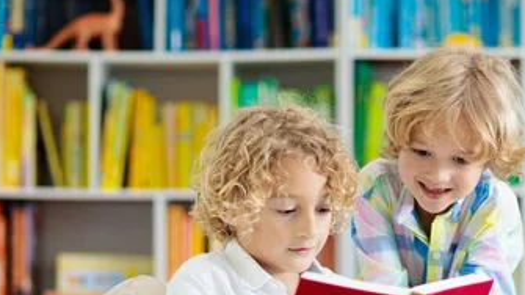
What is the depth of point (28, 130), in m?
3.469
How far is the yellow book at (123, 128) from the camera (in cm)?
346.5
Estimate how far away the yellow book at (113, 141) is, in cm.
347.1
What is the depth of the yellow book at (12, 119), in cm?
346.5
